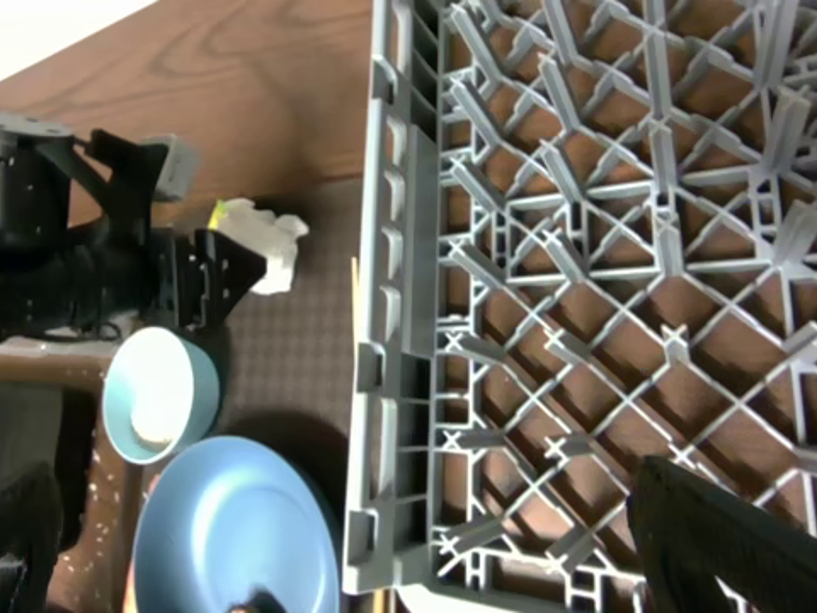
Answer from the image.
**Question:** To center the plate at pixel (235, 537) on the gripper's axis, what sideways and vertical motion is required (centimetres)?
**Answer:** 9.6 centimetres to the left / 29.8 centimetres down

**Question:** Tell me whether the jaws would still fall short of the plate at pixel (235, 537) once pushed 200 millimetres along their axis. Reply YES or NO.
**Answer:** YES

